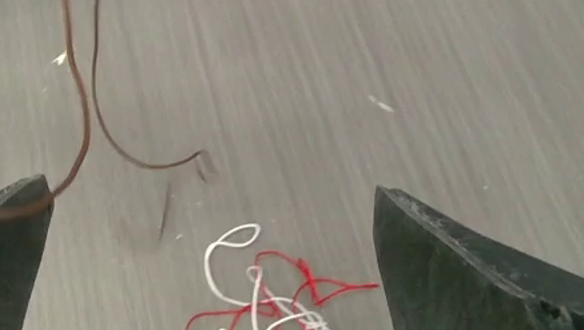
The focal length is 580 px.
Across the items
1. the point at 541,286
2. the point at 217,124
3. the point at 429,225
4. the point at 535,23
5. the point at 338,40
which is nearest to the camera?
the point at 541,286

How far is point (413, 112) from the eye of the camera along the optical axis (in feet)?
1.750

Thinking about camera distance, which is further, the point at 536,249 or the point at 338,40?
the point at 338,40

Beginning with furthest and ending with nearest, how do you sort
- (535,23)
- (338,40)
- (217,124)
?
1. (535,23)
2. (338,40)
3. (217,124)

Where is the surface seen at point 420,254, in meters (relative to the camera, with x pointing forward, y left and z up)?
(0.122, -0.025, -0.018)

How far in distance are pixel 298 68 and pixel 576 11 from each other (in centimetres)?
28.8

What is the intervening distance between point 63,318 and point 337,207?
0.773ft

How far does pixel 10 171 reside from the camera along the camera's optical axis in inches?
18.18

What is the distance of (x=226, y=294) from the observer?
0.457 meters

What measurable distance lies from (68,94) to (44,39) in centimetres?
6.3

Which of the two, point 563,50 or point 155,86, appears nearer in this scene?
point 155,86

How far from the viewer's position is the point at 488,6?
22.99 inches

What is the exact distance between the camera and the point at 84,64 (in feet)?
1.651

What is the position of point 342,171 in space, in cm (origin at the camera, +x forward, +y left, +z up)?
(50.5, -4.2, -0.5)

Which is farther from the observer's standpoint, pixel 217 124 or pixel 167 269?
pixel 217 124

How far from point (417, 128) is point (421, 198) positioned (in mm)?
64

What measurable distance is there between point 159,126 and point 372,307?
0.230 meters

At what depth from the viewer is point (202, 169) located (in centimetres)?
48.7

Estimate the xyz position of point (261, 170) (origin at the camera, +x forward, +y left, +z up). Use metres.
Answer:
(0.495, 0.028, -0.004)

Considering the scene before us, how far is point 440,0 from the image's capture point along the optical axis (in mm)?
579

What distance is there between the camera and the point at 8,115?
1.566 feet

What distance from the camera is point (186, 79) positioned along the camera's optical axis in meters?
0.513

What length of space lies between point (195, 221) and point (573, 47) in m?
0.397
